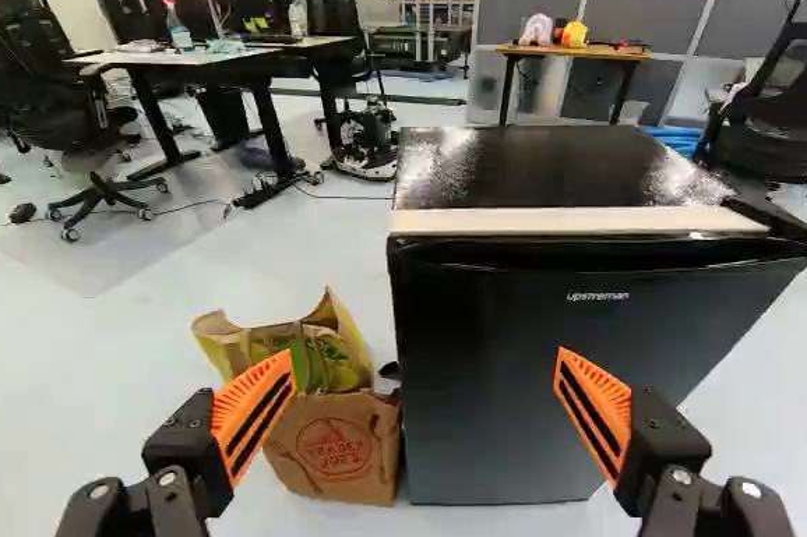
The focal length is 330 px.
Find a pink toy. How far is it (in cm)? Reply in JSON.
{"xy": [536, 31], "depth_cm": 224.3}
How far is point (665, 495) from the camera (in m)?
0.098
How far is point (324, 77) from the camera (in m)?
2.100
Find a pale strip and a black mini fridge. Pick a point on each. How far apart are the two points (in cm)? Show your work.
Pale strip: pixel (575, 221), depth ≈ 36.3 cm
Black mini fridge: pixel (534, 343), depth ≈ 41.8 cm
Difference across the image ≈ 14.6 cm
Depth difference = 41.8 − 36.3 = 5.5 cm
Total distance = √(difference across the image² + depth difference²) = √(14.6² + 5.5²) = 15.6 cm
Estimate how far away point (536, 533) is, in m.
0.784
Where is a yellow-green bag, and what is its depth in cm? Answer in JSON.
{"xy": [263, 343], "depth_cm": 95.4}
